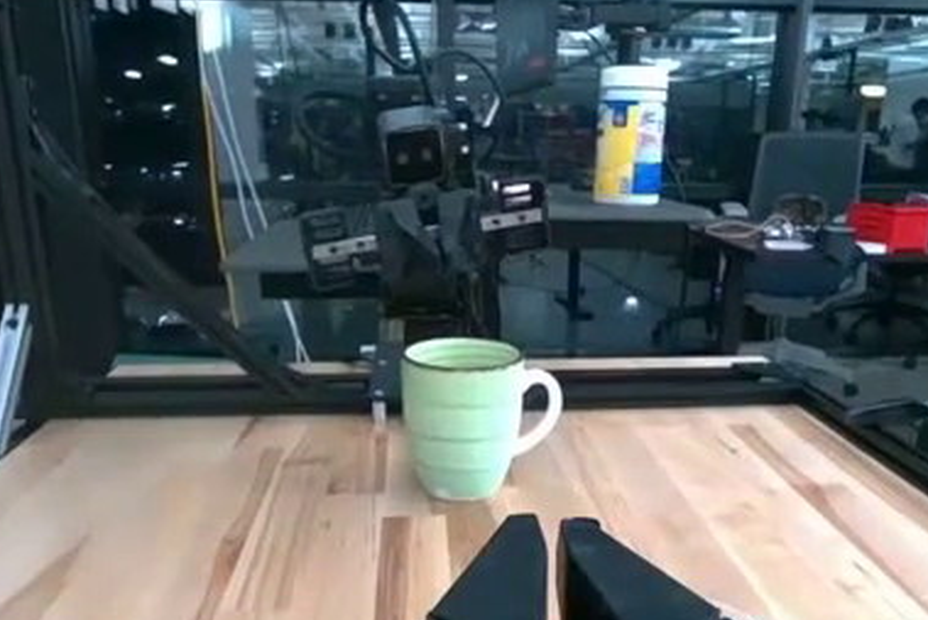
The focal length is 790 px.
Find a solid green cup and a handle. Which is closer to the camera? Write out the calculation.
Solid green cup: at (466, 376), depth ≈ 53.8 cm
Handle: at (537, 376), depth ≈ 59.7 cm
Compare the depths: 53.8 < 59.7
Closer to the camera: solid green cup
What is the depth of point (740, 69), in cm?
369.4
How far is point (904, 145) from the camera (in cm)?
373.4
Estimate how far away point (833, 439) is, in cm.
70.8
